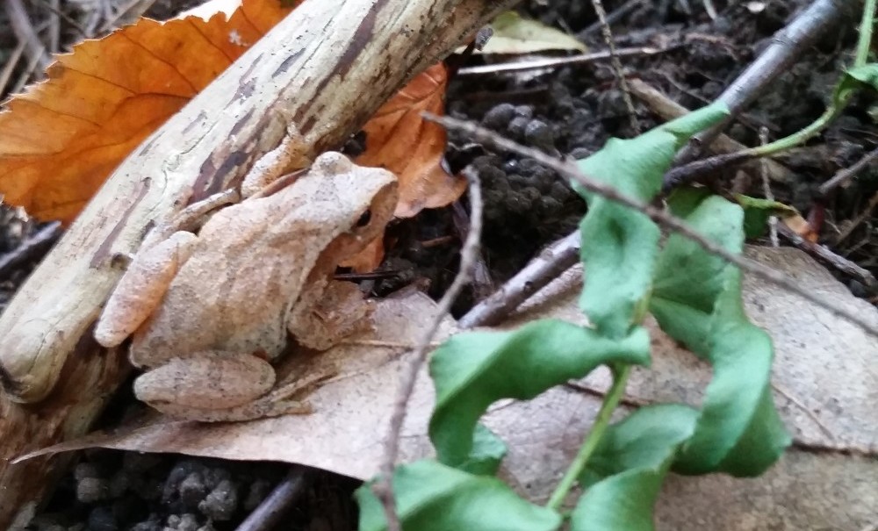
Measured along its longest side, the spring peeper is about 1.1 in.
